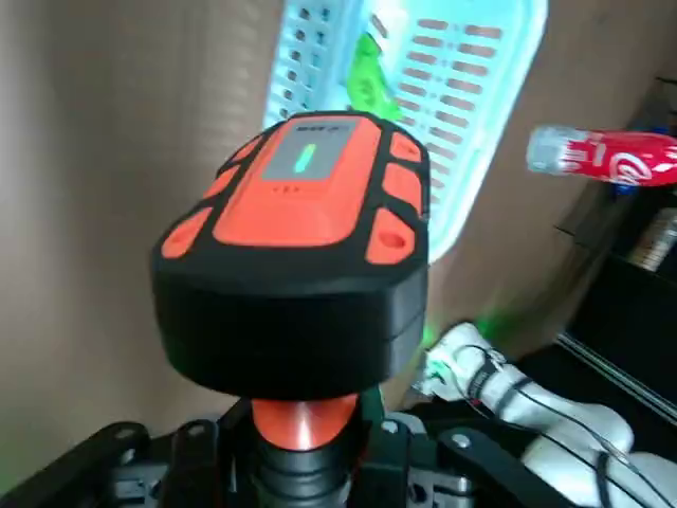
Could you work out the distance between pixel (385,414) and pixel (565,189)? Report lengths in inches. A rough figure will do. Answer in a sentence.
The estimated distance from pixel (565,189) to pixel (385,414) is 39 in.
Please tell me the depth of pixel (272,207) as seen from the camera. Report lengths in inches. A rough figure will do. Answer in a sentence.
Pixel (272,207) appears at a camera distance of 4 in.
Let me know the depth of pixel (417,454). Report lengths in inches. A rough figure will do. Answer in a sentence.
The distance from the camera to pixel (417,454) is 4 in.
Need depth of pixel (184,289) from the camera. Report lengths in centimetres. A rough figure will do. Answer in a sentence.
In camera coordinates, pixel (184,289) has a depth of 7 cm.
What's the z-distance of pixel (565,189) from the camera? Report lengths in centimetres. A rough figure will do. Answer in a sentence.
From where the picture was taken, pixel (565,189) is about 95 cm away.
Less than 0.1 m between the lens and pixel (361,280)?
Yes.
